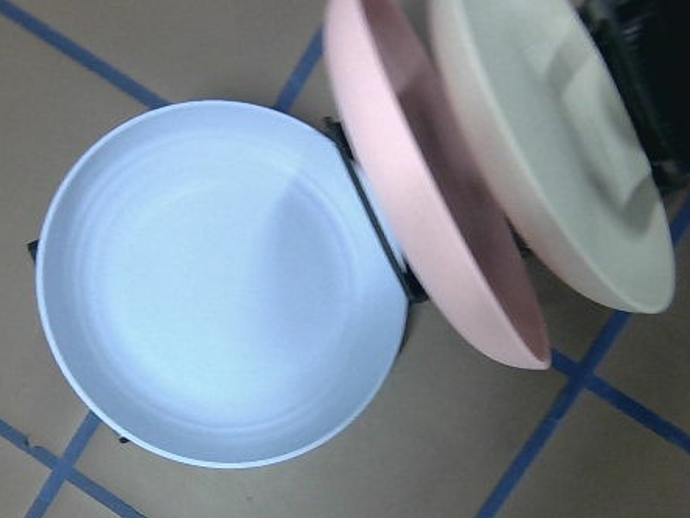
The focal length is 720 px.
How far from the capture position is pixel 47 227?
14.52 inches

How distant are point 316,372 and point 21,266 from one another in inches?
8.15

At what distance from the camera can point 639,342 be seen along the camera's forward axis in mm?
447

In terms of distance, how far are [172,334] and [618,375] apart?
273 mm

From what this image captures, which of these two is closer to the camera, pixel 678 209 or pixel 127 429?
pixel 127 429

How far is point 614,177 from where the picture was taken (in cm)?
41.7

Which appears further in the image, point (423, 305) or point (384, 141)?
point (423, 305)

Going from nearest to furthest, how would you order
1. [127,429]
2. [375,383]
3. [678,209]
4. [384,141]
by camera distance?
[384,141], [127,429], [375,383], [678,209]

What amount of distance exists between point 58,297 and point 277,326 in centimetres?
12.4

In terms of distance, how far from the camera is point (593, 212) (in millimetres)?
400

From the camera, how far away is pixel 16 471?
1.534 ft

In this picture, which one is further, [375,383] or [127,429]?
[375,383]

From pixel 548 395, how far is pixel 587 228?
0.120 m

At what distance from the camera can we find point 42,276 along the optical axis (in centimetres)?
36.7

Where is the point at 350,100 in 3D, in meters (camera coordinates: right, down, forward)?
(0.002, -0.058, 0.268)

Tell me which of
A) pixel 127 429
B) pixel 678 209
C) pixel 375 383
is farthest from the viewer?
pixel 678 209

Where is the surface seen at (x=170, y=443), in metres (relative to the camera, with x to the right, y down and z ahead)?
(-0.095, 0.101, 0.388)

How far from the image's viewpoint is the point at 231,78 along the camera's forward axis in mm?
456

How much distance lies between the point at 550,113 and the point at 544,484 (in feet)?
0.744

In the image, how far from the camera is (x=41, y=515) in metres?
0.468

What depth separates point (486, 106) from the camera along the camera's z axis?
0.281m

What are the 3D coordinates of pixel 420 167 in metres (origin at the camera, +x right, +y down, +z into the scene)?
(0.026, -0.032, 0.254)

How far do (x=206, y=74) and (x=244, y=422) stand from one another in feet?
0.708
